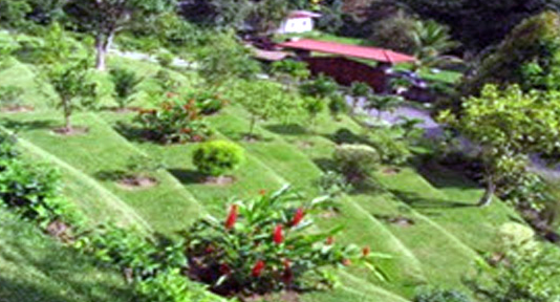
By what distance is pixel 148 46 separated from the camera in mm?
34453

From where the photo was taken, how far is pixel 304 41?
4563 centimetres

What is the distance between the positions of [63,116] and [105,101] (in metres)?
3.88

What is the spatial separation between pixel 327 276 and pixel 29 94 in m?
14.4

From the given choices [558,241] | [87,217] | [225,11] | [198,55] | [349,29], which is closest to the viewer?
[87,217]

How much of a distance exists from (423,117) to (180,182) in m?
22.1

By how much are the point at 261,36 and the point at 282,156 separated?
36967mm

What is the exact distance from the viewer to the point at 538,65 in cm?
2215

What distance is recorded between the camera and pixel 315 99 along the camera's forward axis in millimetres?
22983

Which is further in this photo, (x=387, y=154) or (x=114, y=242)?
(x=387, y=154)

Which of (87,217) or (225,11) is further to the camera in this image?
(225,11)

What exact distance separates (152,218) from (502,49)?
16194 mm

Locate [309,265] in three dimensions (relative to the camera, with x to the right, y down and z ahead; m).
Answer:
(0.44, 1.71, 9.35)

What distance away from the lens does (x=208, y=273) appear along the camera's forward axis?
374 inches

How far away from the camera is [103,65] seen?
28.3 m

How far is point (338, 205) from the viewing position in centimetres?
1564

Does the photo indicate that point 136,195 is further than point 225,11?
No

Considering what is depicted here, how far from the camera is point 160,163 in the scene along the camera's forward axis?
14.2 meters

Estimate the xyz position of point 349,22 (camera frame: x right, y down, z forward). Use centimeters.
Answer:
(697, -1283, 6300)

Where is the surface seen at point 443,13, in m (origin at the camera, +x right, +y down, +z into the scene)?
(13.85, -11.71, 53.56)

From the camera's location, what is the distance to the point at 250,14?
54401 millimetres

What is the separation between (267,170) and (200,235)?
6582mm

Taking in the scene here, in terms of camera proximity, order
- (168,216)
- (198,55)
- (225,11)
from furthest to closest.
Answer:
(225,11) > (198,55) > (168,216)
